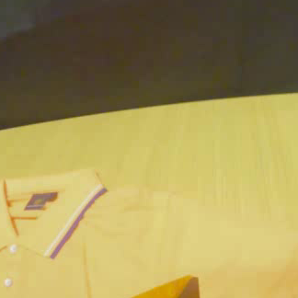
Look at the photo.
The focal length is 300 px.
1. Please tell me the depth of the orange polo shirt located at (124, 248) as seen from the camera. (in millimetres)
Looks like 230 millimetres.
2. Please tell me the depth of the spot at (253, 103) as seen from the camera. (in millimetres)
Looks like 376 millimetres.
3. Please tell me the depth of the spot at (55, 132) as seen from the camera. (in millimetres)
Looks like 463 millimetres.
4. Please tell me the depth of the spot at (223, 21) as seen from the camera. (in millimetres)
Looks like 348 millimetres.
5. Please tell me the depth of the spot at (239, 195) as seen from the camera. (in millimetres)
Looks like 250 millimetres.
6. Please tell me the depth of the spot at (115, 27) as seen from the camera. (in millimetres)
Looks like 385 millimetres.
